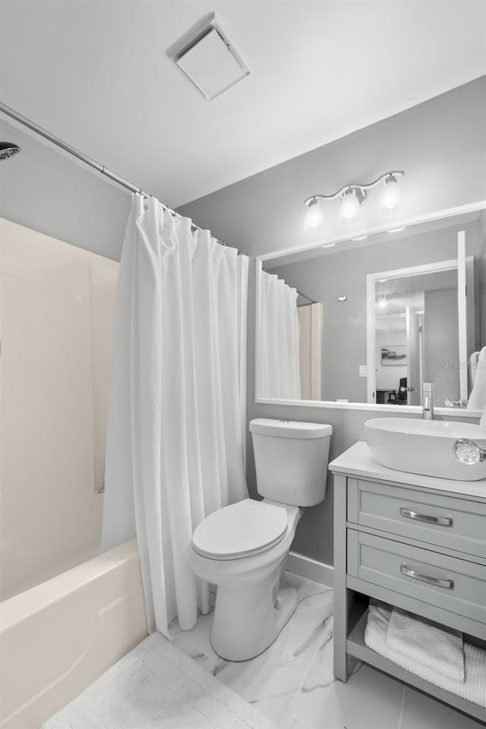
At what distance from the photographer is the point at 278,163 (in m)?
1.96

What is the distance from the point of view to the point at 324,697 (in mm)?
1128

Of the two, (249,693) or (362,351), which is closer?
(249,693)

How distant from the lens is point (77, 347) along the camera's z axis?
185 centimetres

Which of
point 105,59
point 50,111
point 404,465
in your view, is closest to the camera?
point 404,465

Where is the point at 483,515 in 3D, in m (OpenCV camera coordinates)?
(0.71, 0.45, 0.95)

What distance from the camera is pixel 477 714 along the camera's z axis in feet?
3.11

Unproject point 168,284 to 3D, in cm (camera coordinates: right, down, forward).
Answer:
(-34, -36, 145)

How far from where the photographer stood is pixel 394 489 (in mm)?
1085

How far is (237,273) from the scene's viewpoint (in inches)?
76.1

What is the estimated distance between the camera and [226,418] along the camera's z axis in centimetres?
184

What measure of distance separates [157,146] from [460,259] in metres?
1.71

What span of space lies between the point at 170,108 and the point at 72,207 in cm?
83

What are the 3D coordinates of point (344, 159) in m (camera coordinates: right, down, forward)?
(0.55, -1.11, 1.73)

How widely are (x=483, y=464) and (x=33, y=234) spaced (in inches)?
86.1

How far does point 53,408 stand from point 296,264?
5.17ft

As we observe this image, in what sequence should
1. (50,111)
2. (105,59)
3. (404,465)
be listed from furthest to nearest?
(50,111) → (105,59) → (404,465)

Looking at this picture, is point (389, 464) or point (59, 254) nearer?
point (389, 464)

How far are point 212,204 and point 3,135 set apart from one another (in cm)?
120

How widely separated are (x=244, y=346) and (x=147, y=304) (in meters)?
0.81

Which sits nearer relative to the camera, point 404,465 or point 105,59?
point 404,465

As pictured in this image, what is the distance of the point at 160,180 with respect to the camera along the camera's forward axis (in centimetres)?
216

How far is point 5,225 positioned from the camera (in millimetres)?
1570
